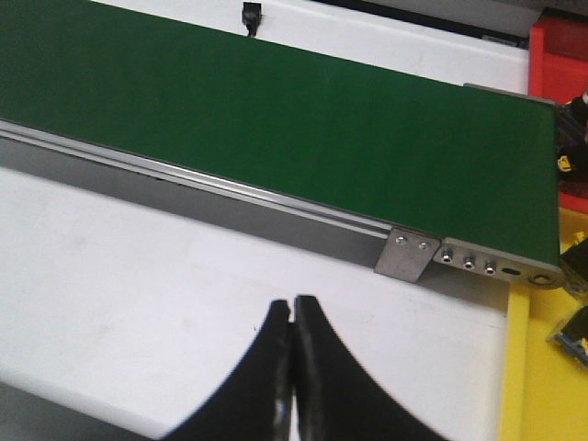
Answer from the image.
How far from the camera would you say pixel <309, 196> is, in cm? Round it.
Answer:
~31cm
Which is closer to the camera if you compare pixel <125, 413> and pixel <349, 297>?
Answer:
Pixel <125, 413>
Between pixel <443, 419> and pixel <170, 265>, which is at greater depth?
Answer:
Pixel <170, 265>
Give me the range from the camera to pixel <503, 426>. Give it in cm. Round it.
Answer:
~28cm
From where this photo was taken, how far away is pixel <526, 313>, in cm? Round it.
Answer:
~31cm
